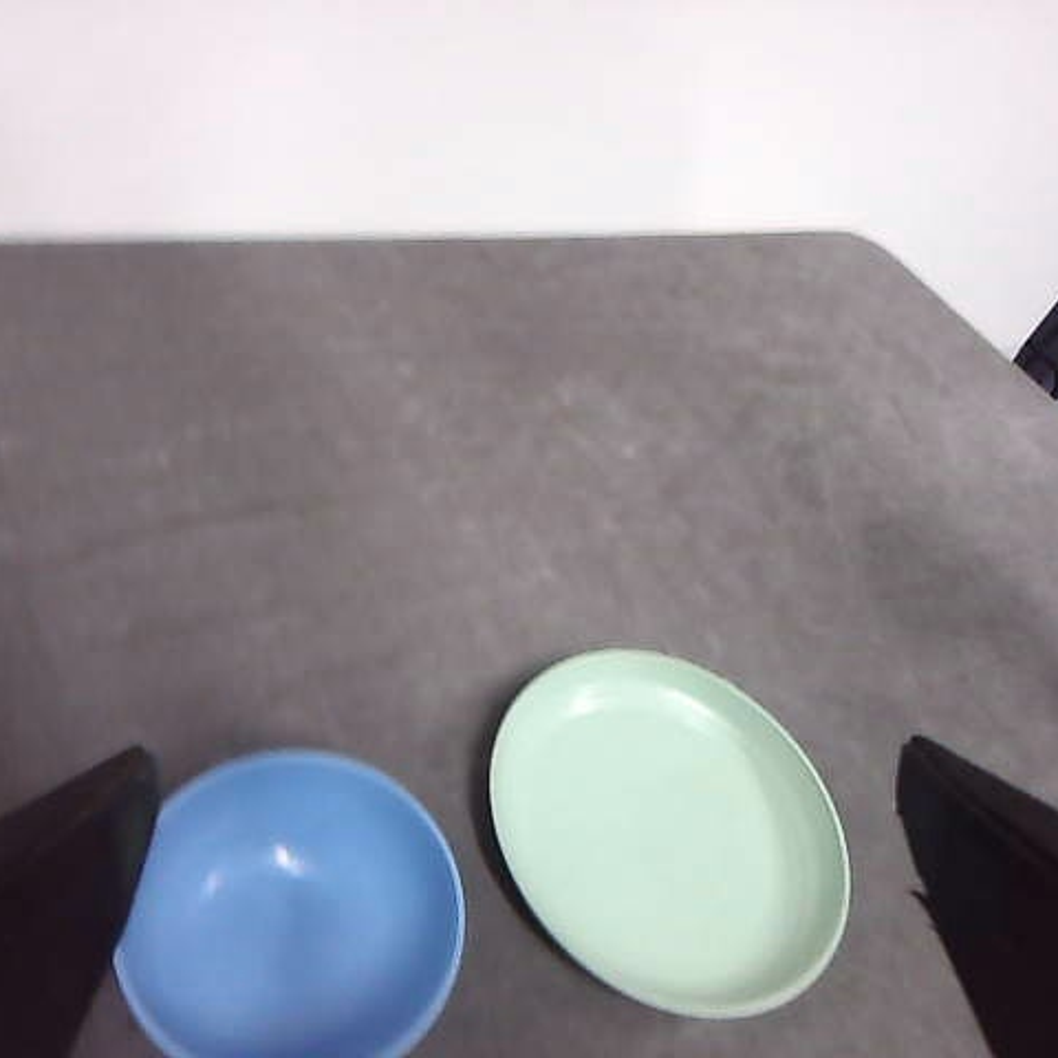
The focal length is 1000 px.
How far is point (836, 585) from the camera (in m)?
0.733
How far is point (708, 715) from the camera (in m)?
0.588
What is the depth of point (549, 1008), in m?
0.459
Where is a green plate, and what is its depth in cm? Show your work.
Location: (671, 832)
Opposite edges: (524, 689), (814, 979)
Size in the image = √((814 − 524)² + (979 − 689)²) = 410 px
Real size ≈ 19.9 cm
Distance from the camera = focal length × real size / size in the image = 1000 × 19.9 / 410 = 48.5 cm
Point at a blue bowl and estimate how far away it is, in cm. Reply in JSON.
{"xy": [298, 920], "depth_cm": 45.0}
